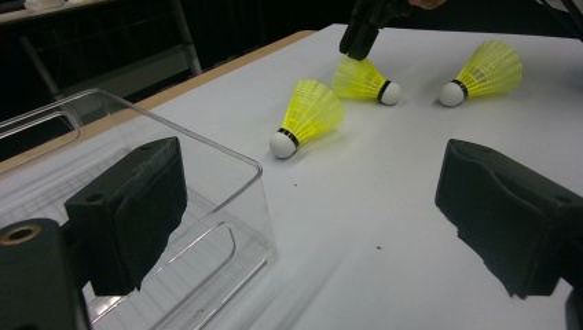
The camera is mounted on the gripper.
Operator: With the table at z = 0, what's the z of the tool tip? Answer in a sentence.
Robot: The tips are 110 millimetres up.
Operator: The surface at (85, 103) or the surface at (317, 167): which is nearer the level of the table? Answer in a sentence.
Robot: It's the surface at (317, 167).
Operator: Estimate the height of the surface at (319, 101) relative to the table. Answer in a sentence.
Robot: It's 44 millimetres up.
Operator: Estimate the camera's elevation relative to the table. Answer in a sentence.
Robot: It's 180 millimetres up.
